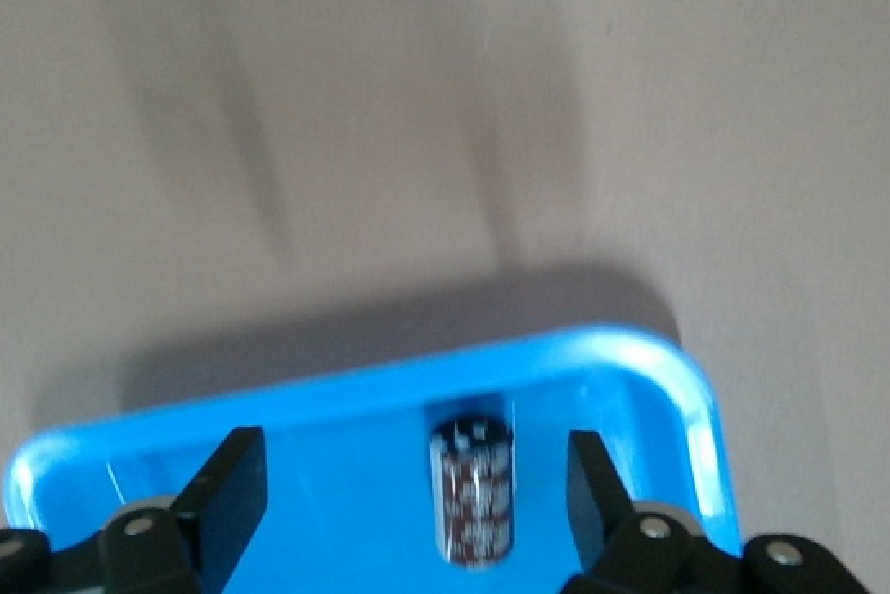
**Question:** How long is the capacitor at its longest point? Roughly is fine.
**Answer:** 2 inches

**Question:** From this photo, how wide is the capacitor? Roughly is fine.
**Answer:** 1 inch

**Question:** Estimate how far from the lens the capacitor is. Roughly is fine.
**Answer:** 8 inches

